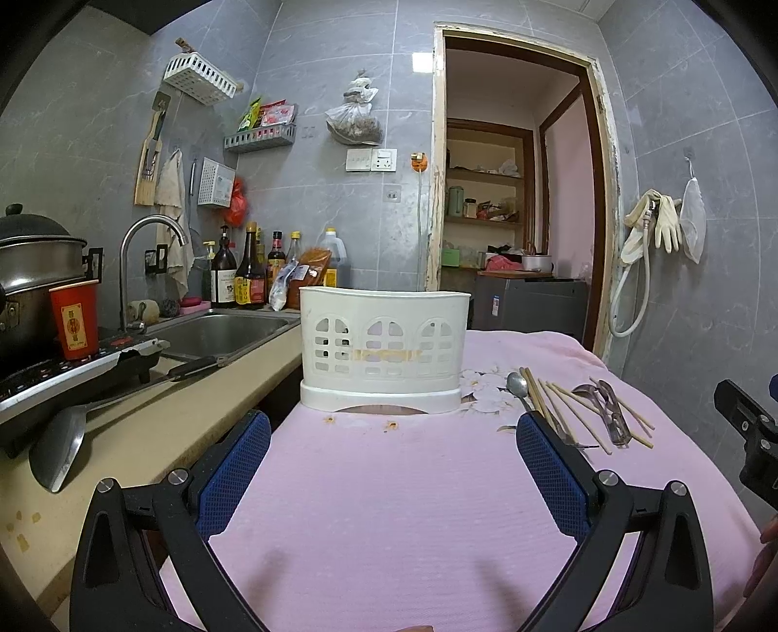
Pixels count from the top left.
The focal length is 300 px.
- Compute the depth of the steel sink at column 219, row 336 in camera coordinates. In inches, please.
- 30.1 inches.
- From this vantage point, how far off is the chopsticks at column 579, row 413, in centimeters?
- 30.6 centimeters.
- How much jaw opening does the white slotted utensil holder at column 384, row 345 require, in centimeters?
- 11.7 centimeters.
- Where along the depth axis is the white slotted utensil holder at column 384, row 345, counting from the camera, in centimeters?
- 29.9 centimeters.
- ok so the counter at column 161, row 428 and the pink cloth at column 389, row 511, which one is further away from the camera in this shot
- The counter.
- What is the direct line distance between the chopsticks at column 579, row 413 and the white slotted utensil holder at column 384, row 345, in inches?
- 10.1 inches.
